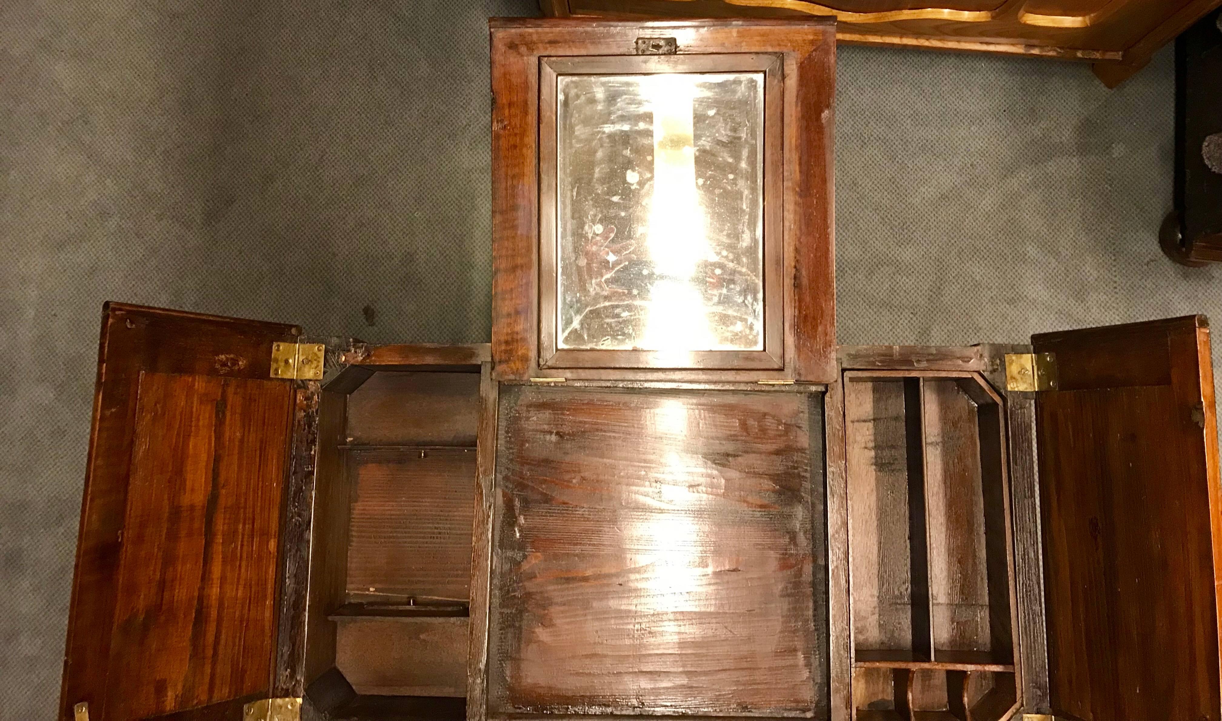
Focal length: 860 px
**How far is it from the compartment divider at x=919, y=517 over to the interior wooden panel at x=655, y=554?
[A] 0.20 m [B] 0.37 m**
[B] 0.37 m

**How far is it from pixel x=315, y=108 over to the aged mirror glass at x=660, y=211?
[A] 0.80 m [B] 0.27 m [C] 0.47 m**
[A] 0.80 m

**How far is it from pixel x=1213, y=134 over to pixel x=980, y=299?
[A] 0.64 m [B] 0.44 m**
[B] 0.44 m

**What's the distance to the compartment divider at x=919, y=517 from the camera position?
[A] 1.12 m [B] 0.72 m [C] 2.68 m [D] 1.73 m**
[A] 1.12 m

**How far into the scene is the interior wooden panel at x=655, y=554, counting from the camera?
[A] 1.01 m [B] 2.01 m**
[A] 1.01 m

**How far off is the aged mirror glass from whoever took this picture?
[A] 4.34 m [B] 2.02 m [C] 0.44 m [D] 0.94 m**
[D] 0.94 m

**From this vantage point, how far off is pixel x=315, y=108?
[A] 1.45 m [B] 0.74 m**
[A] 1.45 m

